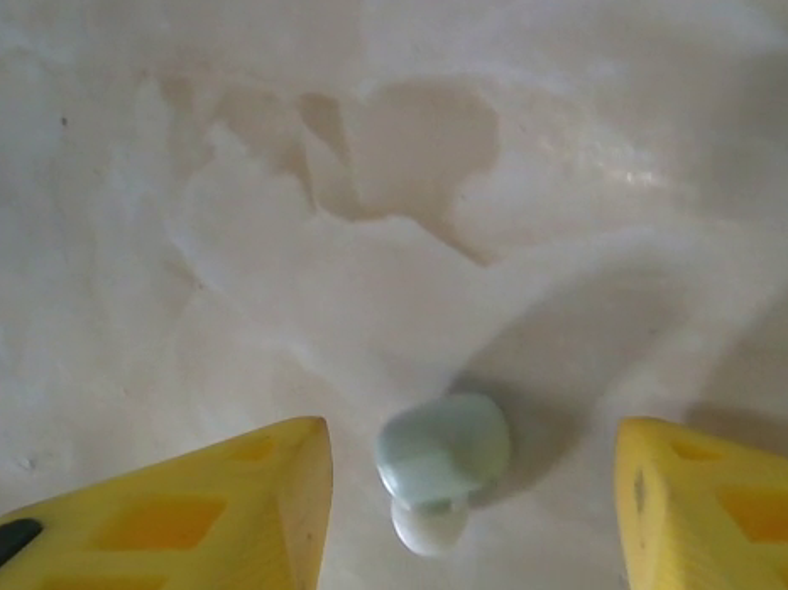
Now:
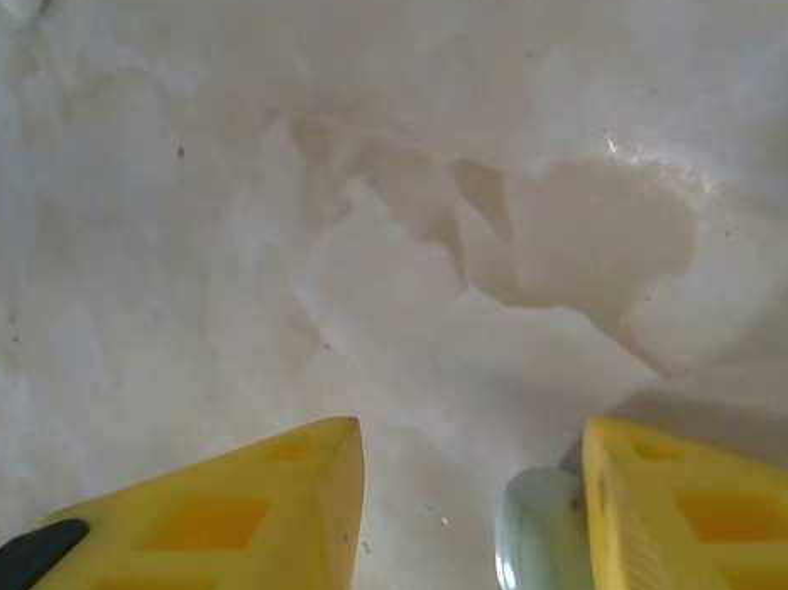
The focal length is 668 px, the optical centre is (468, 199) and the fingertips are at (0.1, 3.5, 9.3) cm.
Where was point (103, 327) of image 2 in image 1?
[1, 301]
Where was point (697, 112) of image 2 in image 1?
[491, 24]
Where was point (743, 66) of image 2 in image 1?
out of view
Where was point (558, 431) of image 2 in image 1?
[402, 330]
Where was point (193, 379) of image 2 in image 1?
[86, 339]
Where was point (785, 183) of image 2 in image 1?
[565, 76]
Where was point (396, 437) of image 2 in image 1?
[266, 359]
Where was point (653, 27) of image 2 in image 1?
out of view
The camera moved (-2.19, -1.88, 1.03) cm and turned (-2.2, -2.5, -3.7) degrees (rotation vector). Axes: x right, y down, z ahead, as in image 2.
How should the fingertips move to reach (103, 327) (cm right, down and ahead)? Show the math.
Match in image 1: (1, 301)
Lens distortion: small
Without the rotation = (1, 301) rotated by (2.2, 2.5, 3.7) degrees = (40, 244)
Disparity in y = 244 - 327 = -83 px
Pixels from centre = 244 - 199 = 45 px
Depth = (focal length · move down - pixels from centre · move ahead) / disparity = (668 · (-1.88) - 45 · 1.03) / (-83) = (-1255.84 - 46.35) / (-83) = -1302.19 / (-83) = 15.7 cm
Right of the camera = (x - centre x) · depth / focal length = (103 - 468) · 15.7 / 668 = -8.6 cm
Down from the camera = (y - centre y) · depth / focal length = (327 - 199) · 15.7 / 668 = 3.0 cm
From the fingertips = (right, down, depth) - fingertips = (-8.6, 3.0, 15.7) - (0.1, 3.5, 9.3) = (-8.7, -0.5, 6.4) cm
If I closed now, would that point be between the fingertips? no
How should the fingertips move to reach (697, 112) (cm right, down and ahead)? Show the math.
Match in image 1: (491, 24)
Lens distortion: small
Without the rotation = (491, 24) rotated by (2.2, 2.5, 3.7) degrees = (533, -1)
Disparity in x = 533 - 697 = -164 px
Pixels from centre = 533 - 468 = 65 px
Depth = (focal length · move right - pixels from centre · move ahead) / disparity = (668 · (-2.19) - 65 · 1.03) / (-164) = (-1462.92 - 66.95) / (-164) = -1529.87 / (-164) = 9.3 cm
Right of the camera = (x - centre x) · depth / focal length = (697 - 468) · 9.3 / 668 = 3.2 cm
Down from the camera = (y - centre y) · depth / focal length = (112 - 199) · 9.3 / 668 = -1.2 cm
From the fingertips = (right, down, depth) - fingertips = (3.2, -1.2, 9.3) - (0.1, 3.5, 9.3) = (3.1, -4.7, 0.0) cm
If I closed now, would that point be between the fingertips? no
